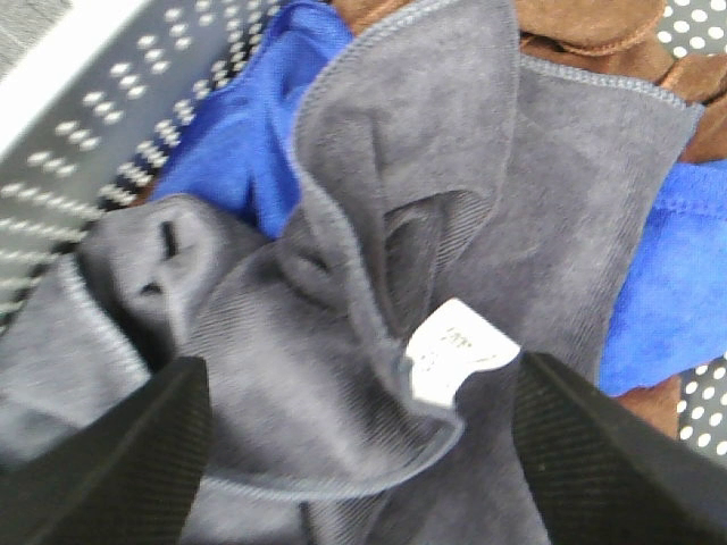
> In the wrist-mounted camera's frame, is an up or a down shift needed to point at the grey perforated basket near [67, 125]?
Up.
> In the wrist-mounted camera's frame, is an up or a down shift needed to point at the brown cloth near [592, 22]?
Up.
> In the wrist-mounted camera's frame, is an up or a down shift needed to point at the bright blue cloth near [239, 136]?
Up.
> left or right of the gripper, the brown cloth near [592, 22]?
Right.
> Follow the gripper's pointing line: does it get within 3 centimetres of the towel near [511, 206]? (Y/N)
N.
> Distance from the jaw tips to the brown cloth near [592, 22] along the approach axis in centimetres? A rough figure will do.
15 centimetres.
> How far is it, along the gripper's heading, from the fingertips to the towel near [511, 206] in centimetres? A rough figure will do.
11 centimetres.
